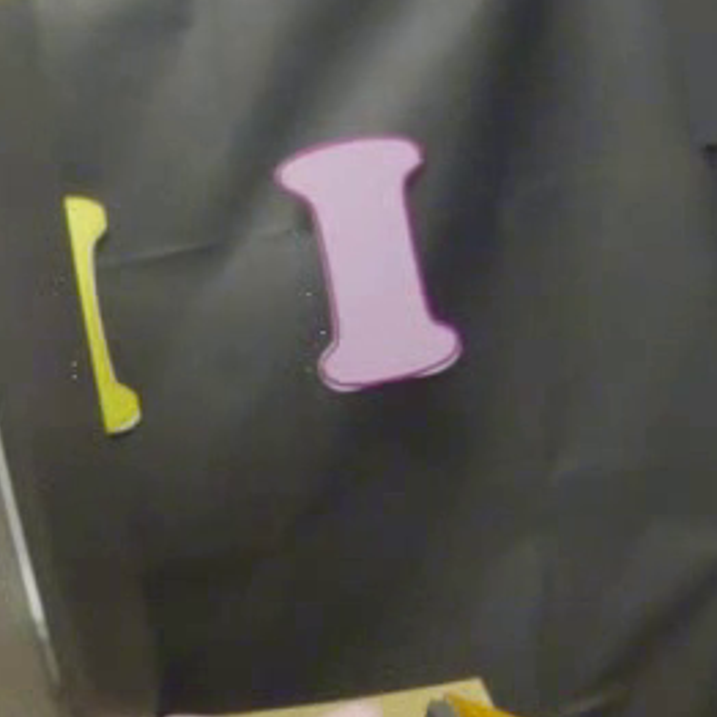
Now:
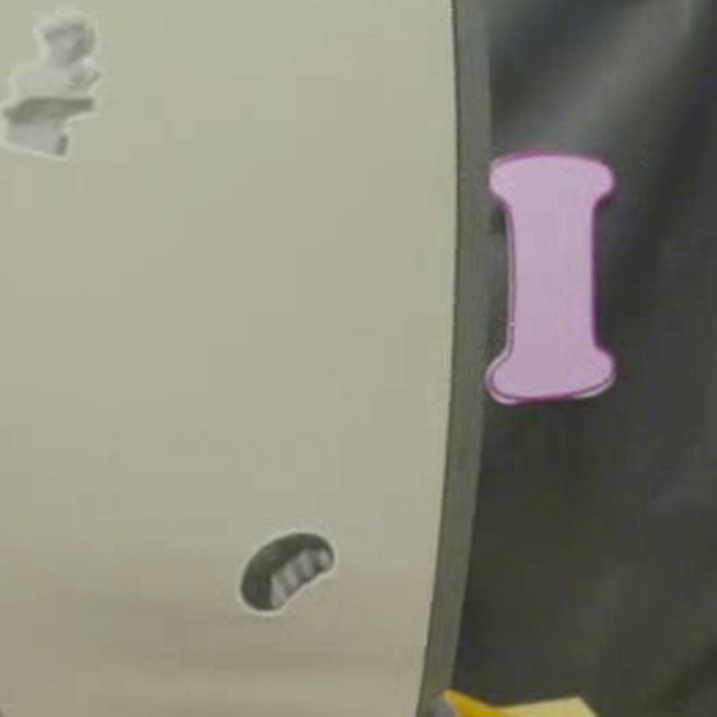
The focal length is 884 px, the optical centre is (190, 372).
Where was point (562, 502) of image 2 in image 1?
[440, 482]
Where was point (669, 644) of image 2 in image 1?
[602, 617]
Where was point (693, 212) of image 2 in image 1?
[527, 169]
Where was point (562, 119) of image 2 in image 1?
[354, 103]
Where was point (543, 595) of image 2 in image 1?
[437, 578]
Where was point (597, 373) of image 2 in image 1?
[440, 349]
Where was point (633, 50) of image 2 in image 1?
[427, 19]
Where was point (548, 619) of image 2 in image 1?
[450, 603]
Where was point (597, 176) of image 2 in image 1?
[401, 153]
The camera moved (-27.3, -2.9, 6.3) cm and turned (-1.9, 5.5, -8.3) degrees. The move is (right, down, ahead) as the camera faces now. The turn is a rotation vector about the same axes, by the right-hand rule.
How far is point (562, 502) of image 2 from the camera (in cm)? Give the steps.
Same point in image 1: (440, 482)
Lens distortion: too large to triangulate
Depth ~ 101.2 cm
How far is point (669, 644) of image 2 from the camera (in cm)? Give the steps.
Same point in image 1: (602, 617)
Lens distortion: too large to triangulate
Depth ~ 103.9 cm
